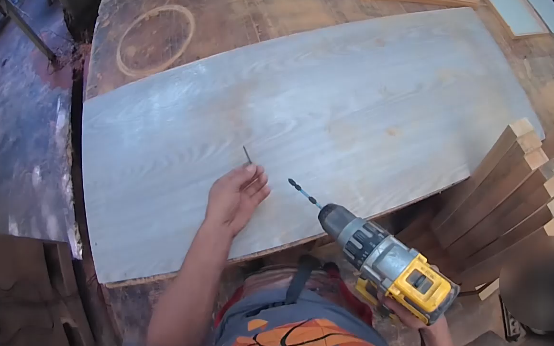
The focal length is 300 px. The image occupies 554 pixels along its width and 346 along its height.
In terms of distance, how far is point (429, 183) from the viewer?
1.894ft

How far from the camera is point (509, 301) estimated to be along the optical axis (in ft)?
3.738

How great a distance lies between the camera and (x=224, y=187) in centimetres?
46.7

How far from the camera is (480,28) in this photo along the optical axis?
0.662m

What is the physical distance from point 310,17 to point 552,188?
2.315 ft

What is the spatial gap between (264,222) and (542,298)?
1.548 metres

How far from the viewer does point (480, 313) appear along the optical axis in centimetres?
118.3

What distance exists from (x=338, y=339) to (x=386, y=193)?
1.129 ft

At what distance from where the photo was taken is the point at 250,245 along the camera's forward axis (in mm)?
574

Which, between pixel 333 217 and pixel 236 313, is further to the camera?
pixel 236 313

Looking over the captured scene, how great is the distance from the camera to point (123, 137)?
64.1 centimetres

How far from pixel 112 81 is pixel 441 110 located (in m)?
0.881

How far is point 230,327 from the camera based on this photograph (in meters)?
0.514

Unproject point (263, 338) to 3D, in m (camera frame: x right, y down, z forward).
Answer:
(-0.024, 0.218, 0.344)

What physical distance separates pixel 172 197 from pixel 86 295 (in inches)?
54.80

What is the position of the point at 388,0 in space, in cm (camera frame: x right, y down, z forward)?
(31.0, -49.4, 69.7)

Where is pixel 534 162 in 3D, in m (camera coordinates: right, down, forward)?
(0.449, -0.005, 0.374)

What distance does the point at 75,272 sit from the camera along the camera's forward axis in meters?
1.403

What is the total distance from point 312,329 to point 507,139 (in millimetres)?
463
